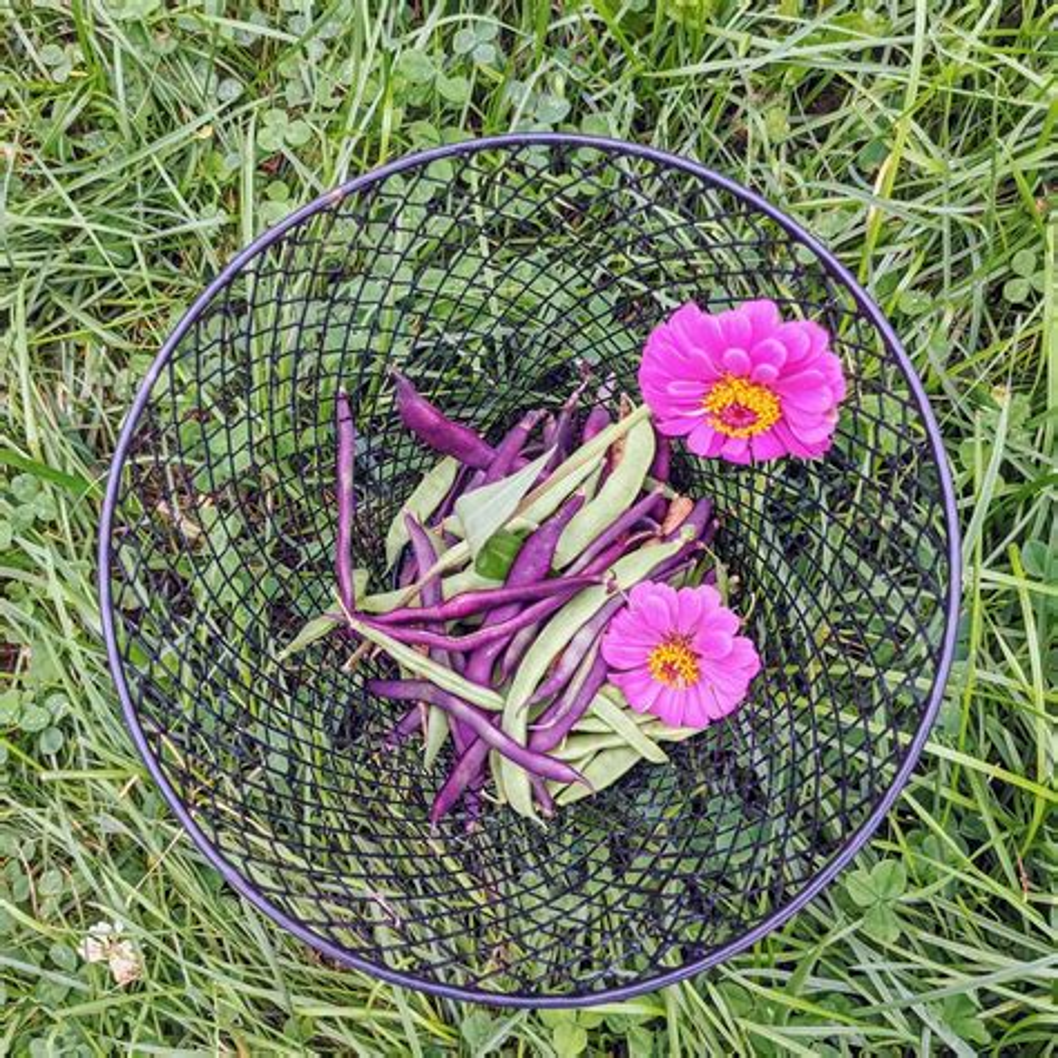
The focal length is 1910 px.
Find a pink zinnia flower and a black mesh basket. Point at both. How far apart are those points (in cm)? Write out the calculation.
Pink zinnia flower: at (744, 382), depth: about 70.3 cm
Black mesh basket: at (489, 356), depth: about 81.3 cm
Offset in the image plane: about 9.8 cm
Depth offset = 81.3 - 70.3 = 11.0 cm
Total distance = sqrt(offset in the image plane^2 + depth offset^2) = sqrt(9.8^2 + 11.0^2) = 14.7 cm
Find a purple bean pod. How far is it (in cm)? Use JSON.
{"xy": [483, 632], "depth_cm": 75.3}
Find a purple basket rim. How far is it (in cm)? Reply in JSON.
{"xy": [853, 835], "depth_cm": 68.1}
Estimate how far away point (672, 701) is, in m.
0.739
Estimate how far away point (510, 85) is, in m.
0.803
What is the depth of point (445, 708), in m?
0.762
